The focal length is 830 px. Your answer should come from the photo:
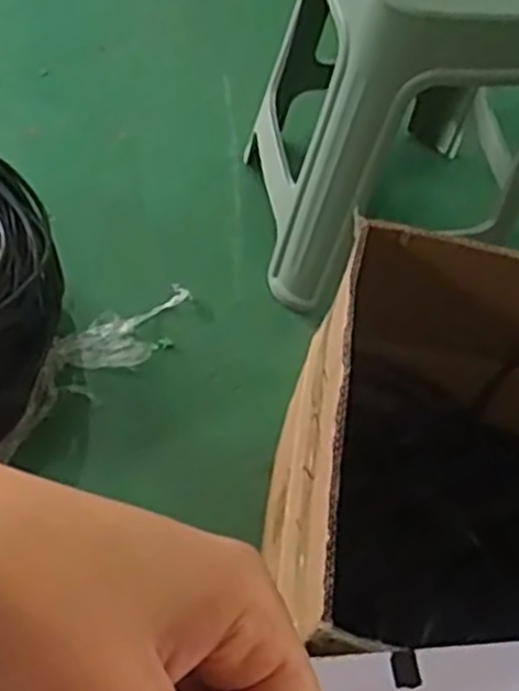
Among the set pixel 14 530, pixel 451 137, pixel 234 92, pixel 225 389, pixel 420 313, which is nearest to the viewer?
pixel 14 530

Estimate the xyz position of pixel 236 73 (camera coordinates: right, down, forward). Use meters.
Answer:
(-0.040, -0.469, 1.502)

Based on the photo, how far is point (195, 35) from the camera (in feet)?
5.03

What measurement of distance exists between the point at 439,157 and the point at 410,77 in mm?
451

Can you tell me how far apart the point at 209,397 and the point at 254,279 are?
191 millimetres

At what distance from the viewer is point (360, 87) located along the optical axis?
0.95m

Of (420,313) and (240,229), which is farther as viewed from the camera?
(240,229)

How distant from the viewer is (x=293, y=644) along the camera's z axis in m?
0.19

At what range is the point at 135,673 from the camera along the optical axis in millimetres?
160

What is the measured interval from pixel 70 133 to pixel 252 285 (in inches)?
16.76

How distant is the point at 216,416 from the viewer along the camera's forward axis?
3.847 feet

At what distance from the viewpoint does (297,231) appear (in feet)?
3.71

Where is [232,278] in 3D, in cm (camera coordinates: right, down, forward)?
(-4.0, -9.7, 124.4)

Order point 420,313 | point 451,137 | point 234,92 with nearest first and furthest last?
point 420,313, point 451,137, point 234,92

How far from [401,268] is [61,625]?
625 millimetres

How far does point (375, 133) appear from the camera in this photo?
0.98 meters

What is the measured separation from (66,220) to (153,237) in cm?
13.8

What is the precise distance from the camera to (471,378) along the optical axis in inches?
33.38

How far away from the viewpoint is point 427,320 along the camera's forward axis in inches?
31.35

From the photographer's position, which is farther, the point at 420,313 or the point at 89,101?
the point at 89,101

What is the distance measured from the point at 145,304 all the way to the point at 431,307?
54.2 cm

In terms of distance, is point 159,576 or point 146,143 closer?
point 159,576

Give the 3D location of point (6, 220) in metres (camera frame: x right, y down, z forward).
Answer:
(-0.306, -0.150, 1.014)
